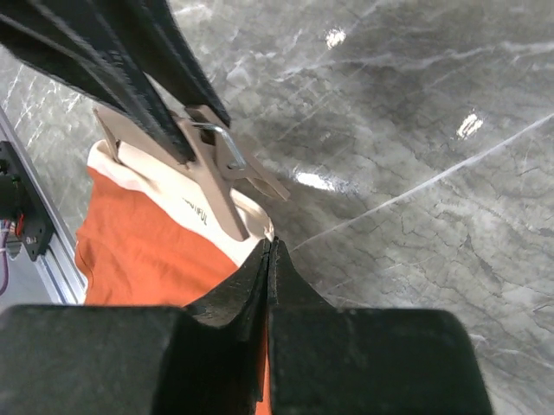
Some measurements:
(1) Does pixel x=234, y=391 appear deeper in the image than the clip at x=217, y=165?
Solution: no
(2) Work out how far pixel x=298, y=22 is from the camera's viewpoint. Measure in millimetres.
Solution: The depth is 228 millimetres.
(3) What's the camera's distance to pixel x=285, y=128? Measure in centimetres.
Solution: Close to 23.7 centimetres.
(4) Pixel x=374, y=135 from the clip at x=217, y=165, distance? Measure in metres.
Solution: The distance is about 0.110 metres.
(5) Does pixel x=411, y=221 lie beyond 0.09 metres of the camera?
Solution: yes
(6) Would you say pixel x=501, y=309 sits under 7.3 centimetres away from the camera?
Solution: no
